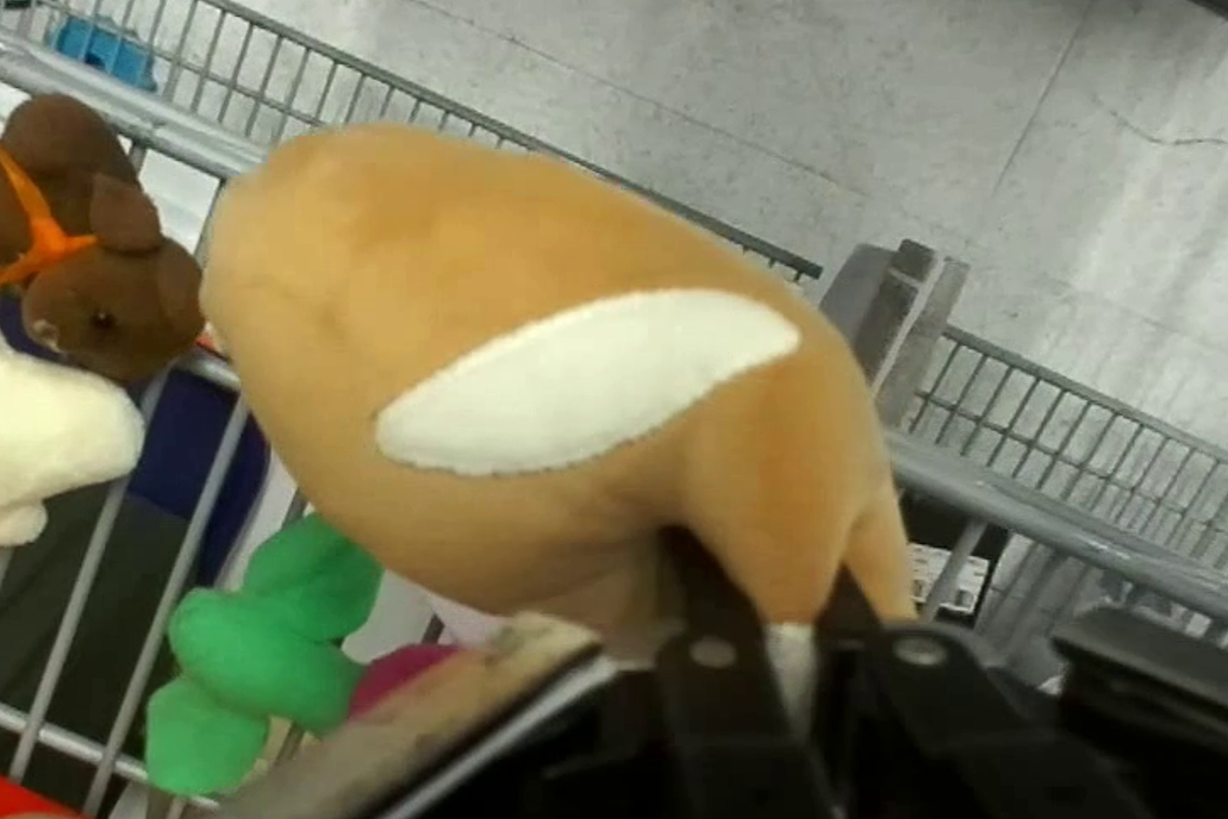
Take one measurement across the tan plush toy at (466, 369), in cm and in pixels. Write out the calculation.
Real size: about 9.4 cm
Edge pixels: (201, 290), (896, 498)
Size in pixels = sqrt((896 - 201)^2 + (498 - 290)^2) = 725 px
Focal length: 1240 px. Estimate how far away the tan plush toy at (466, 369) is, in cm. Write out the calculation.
Distance from the camera = focal length * real size / size in pixels = 1240 * 9.4 / 725 = 16.1 cm
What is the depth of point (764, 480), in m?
0.145
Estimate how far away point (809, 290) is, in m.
0.848
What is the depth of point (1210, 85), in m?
0.932
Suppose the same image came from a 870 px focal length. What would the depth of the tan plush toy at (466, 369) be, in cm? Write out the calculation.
Distance from the camera = focal length * real size / size in pixels = 870 * 9.4 / 725 = 11.3 cm
